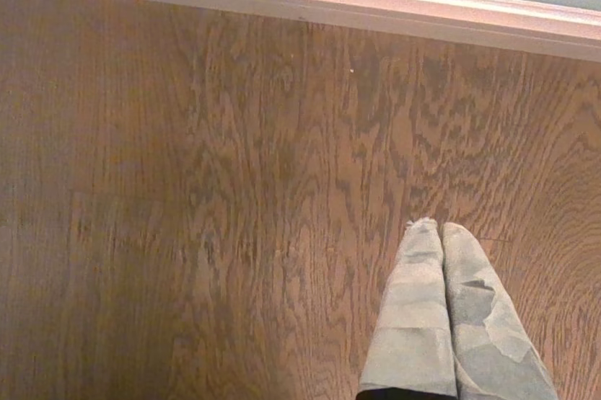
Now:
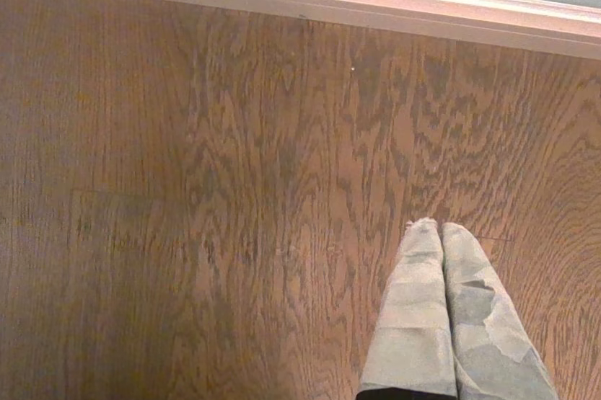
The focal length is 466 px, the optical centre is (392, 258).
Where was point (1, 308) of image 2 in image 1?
[0, 309]
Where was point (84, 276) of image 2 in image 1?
[84, 277]
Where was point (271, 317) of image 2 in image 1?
[271, 318]
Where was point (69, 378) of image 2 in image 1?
[69, 379]
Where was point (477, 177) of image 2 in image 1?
[476, 178]
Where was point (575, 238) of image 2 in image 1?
[573, 238]
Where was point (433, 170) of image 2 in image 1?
[431, 171]
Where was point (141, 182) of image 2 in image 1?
[140, 184]
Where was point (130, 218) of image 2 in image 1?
[130, 219]
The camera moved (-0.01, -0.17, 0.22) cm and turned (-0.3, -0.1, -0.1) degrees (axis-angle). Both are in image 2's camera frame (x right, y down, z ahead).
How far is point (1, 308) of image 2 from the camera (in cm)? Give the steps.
Match in image 1: (0, 309)
Lens distortion: small
Without the rotation = (0, 309) rotated by (0.3, 0.1, 0.1) degrees = (2, 306)
Disparity in y = 306 − 308 = -2 px, too small to triangulate
Estimated depth ≈ 52.6 cm
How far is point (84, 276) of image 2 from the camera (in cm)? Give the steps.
Match in image 1: (84, 277)
Lens distortion: small
Without the rotation = (84, 277) rotated by (0.3, 0.1, 0.1) degrees = (85, 274)
Disparity in y = 274 − 276 = -2 px, too small to triangulate
Estimated depth ≈ 52.5 cm
